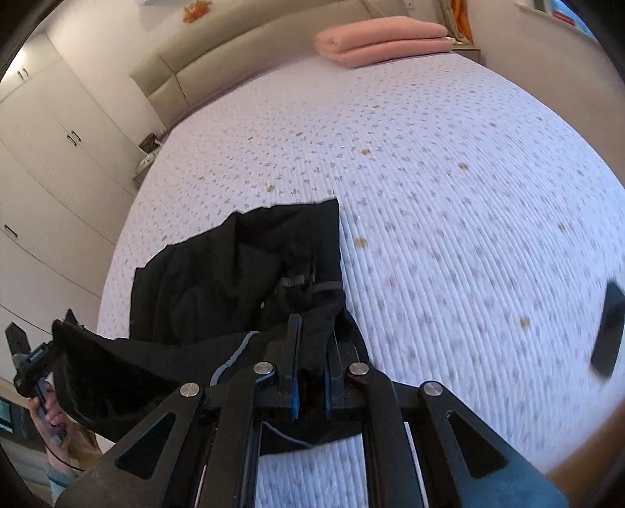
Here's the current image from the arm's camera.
**Tell me how far into the scene the jacket at (x=234, y=274) sits, measured from the camera. In cm, please.**
32.2 centimetres

**Is it point (x=205, y=242) or point (x=422, y=83) that's closer to the camera?**
point (x=205, y=242)

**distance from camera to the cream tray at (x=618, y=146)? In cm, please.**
not visible

**does point (x=420, y=395) sit closer to the lens than point (x=422, y=170) does
Answer yes or no.**
yes

